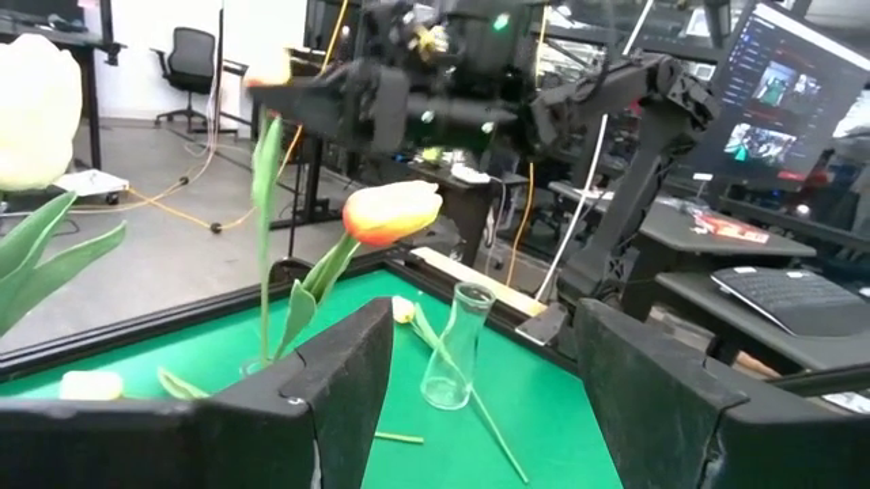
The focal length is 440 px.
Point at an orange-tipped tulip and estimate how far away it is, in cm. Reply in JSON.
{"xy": [394, 209], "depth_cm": 21.1}
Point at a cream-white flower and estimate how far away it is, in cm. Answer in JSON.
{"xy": [41, 80], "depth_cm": 15.2}
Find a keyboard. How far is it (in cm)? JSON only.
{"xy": [793, 296], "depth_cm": 89.3}
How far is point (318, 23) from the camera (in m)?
3.52
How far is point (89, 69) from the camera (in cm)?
247.6
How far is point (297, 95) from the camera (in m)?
0.31
